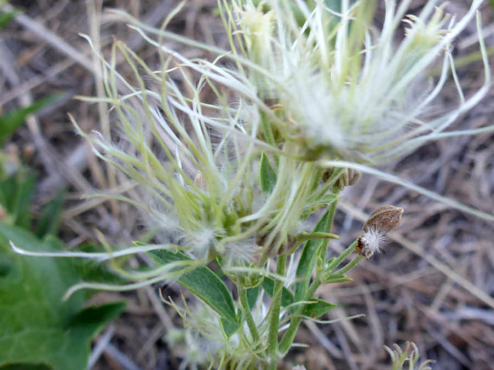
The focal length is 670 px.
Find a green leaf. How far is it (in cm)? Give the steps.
Location: (204, 289)
Endpoints: (161, 249), (239, 323)
Span in the image = sqrt((239 - 161)^2 + (323 - 249)^2) = 108 px
Real span ≈ 2.9 cm
Depth = focal length * real span / span in the image = 670 * 2.9 / 108 = 18.0 cm
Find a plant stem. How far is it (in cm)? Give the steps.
Location: (297, 319)
Endpoints: (281, 353), (318, 276)
Span in the image = sqrt((318 - 281)^2 + (353 - 276)^2) = 85 px
Real span ≈ 2.4 cm
Depth = focal length * real span / span in the image = 670 * 2.4 / 85 = 18.9 cm
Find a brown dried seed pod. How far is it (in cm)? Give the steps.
Location: (383, 220)
Endpoints: (363, 230), (402, 210)
Span in the image = sqrt((402 - 363)^2 + (230 - 210)^2) = 44 px
Real span ≈ 1.1 cm
Depth = focal length * real span / span in the image = 670 * 1.1 / 44 = 16.8 cm
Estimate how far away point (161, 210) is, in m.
0.168
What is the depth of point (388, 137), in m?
0.152
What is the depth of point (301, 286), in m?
0.198
